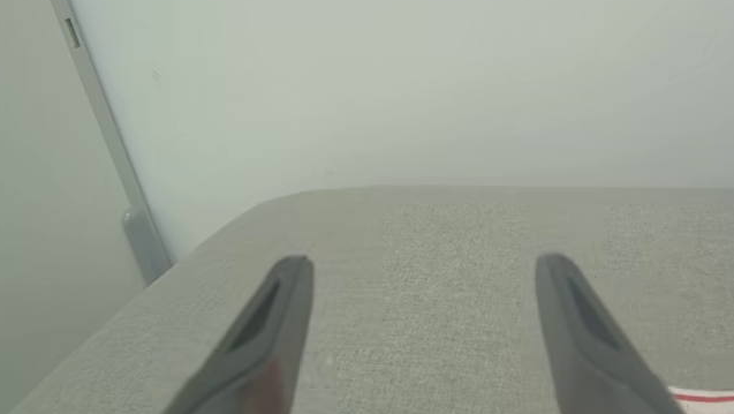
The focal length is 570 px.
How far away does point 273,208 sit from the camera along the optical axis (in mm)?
564

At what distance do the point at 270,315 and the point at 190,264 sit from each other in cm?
42.1

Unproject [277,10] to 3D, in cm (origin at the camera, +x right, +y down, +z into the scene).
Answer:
(-10.7, -23.8, 71.6)

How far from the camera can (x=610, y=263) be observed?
0.348 m

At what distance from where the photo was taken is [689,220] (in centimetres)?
38.4

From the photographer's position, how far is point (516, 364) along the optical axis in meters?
0.282

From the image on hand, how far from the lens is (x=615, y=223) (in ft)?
1.308

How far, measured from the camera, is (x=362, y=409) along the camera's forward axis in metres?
0.280

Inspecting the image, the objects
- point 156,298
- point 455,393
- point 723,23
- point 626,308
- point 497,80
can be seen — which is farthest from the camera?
point 497,80

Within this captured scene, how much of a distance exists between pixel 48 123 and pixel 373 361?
0.664m

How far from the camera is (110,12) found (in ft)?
2.646

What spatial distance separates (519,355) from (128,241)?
778 millimetres

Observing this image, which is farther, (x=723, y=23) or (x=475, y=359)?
(x=723, y=23)

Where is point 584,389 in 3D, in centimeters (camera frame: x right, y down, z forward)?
(3.1, 2.6, 7.6)

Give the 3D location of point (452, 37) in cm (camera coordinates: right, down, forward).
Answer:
(9.9, -19.5, 65.0)

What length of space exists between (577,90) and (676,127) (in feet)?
0.390

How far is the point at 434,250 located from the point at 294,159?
44.0 cm

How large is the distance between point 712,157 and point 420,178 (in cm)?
35.5

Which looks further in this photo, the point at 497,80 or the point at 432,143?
the point at 432,143

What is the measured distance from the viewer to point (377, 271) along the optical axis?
15.56 inches

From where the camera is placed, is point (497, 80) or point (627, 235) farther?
point (497, 80)

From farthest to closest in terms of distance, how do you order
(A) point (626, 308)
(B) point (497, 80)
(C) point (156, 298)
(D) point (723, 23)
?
1. (B) point (497, 80)
2. (D) point (723, 23)
3. (C) point (156, 298)
4. (A) point (626, 308)

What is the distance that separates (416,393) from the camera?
0.281 m
